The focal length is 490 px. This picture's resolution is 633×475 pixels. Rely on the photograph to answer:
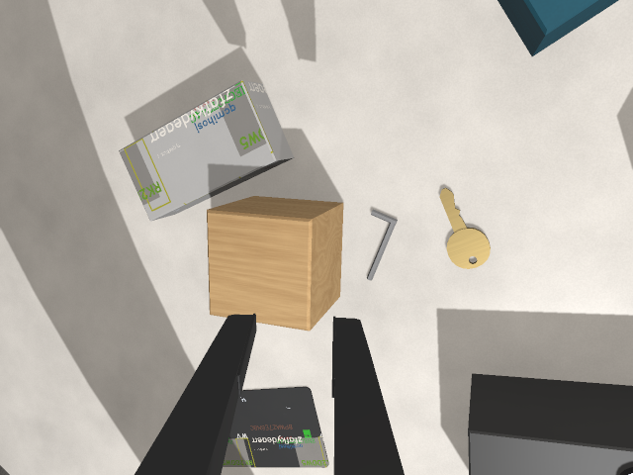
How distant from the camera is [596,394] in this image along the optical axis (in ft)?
0.756

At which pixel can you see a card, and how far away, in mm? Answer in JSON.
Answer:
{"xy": [276, 430], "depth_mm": 309}

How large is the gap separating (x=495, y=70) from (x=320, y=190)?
103 millimetres

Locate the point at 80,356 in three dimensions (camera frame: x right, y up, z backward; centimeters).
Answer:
(-17.0, -8.6, -35.3)

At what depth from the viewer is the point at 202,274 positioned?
304 millimetres

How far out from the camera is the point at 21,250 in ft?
1.148

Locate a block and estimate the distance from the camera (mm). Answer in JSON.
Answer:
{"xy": [275, 259], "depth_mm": 225}

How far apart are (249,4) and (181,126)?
0.241 feet

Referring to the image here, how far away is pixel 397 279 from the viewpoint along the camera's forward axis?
26.3 cm

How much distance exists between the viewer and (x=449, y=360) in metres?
0.263

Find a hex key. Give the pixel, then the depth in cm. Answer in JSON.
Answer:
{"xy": [383, 242], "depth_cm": 25.9}

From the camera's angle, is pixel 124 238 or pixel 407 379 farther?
pixel 124 238

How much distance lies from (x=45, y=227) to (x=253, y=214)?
0.638 feet

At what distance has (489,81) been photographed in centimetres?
22.9

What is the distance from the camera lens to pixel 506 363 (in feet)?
0.832

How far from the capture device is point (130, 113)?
29.6 cm

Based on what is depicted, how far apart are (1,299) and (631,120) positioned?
415mm

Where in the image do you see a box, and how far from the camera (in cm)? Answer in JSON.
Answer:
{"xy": [207, 150], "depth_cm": 25.5}

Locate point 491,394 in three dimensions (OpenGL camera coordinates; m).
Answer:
(0.085, -0.076, -0.238)

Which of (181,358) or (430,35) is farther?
(181,358)
